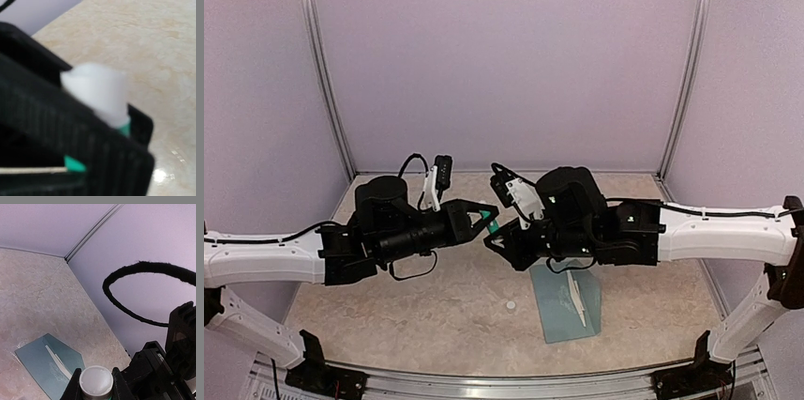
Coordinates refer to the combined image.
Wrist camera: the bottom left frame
What is the Euclidean distance between the surface at (0, 320) and the white-and-green glue stick at (96, 381)?
[A] 18.0 cm [B] 36.2 cm
B
How far into the scene is the white-and-green glue stick at (96, 381), counting from the camera?
[A] 6.8 cm [B] 3.8 cm
A
Based on this photo, what's the distance between the surface at (81, 240) and the surface at (76, 365)?
[A] 68.5 cm [B] 210.6 cm [C] 120.1 cm [D] 39.1 cm
A
Give me the depth of the surface at (70, 213).
[A] 57.8 cm [B] 101.7 cm
A
The surface at (14, 254) and the surface at (0, 320): which of them is farther from the lens?
[A] the surface at (0, 320) [B] the surface at (14, 254)
B
Please estimate how far the surface at (14, 254) lies from the surface at (62, 333).
[A] 38.4 cm [B] 75.3 cm [C] 147.5 cm
A
Which is further off, the surface at (62, 333) or the surface at (119, 345)?
[A] the surface at (62, 333) [B] the surface at (119, 345)
B
